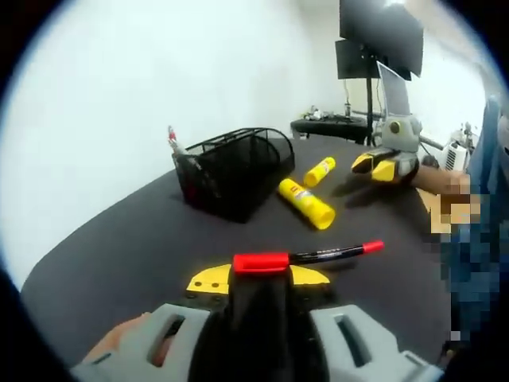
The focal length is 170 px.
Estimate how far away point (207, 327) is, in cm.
4.6
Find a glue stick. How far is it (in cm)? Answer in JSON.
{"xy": [316, 211], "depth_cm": 21.0}
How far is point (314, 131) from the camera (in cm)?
128.3
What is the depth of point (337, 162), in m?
0.418
